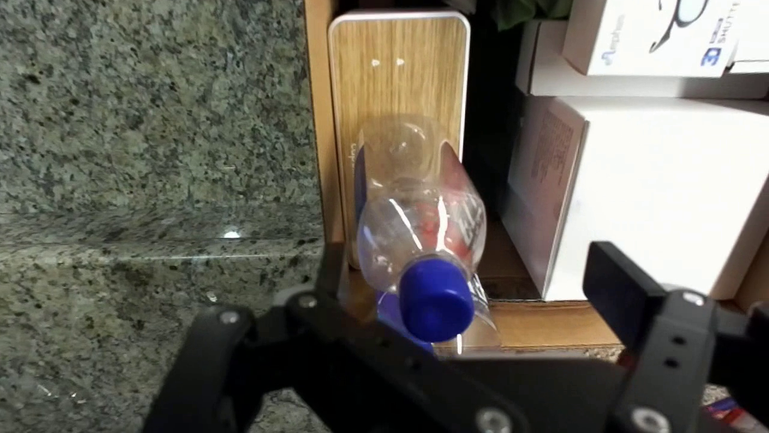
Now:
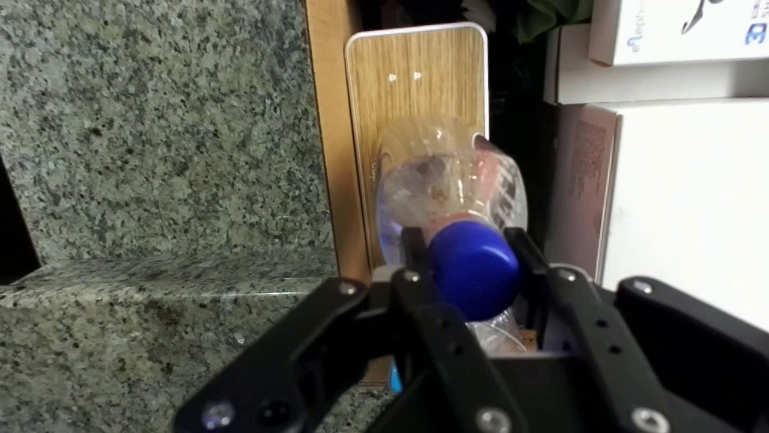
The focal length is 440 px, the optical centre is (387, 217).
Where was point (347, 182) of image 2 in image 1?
[331, 170]
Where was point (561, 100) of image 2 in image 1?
[533, 91]
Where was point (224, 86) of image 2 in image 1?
[180, 36]
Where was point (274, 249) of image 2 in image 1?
[239, 205]
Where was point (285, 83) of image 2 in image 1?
[248, 37]
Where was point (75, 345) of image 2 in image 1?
[38, 306]
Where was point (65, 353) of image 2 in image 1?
[27, 314]
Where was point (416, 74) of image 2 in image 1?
[398, 61]
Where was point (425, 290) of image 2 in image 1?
on the gripper
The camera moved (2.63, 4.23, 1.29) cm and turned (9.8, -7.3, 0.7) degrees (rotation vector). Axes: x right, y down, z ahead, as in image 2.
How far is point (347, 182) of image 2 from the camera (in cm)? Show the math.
In image 1: (331, 170)
Lens distortion: small
Corrected for the turn = (331, 170) rotated by (-9.8, 7.3, -0.7) degrees = (387, 246)
Shift in y = 246 − 182 = 64 px
Pixels from centre = 246 − 217 = 29 px
Depth = (focal length × move down − pixels from centre × move ahead) ÷ shift = (440 × 4.23 − 29 × 1.29) ÷ 64 = (1861.2 − 37.41) ÷ 64 = 1823.79 ÷ 64 = 28.5 cm
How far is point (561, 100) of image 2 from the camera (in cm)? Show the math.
In image 1: (533, 91)
Lens distortion: small
Corrected for the turn = (533, 91) rotated by (-9.8, 7.3, -0.7) degrees = (591, 163)
Shift in y = 163 − 100 = 63 px
Pixels from centre = 163 − 217 = -54 px
Depth = (focal length × move down − pixels from centre × move ahead) ÷ shift = (440 × 4.23 − (-54) × 1.29) ÷ 63 = (1861.2 − (-69.66)) ÷ 63 = 1930.86 ÷ 63 = 30.6 cm
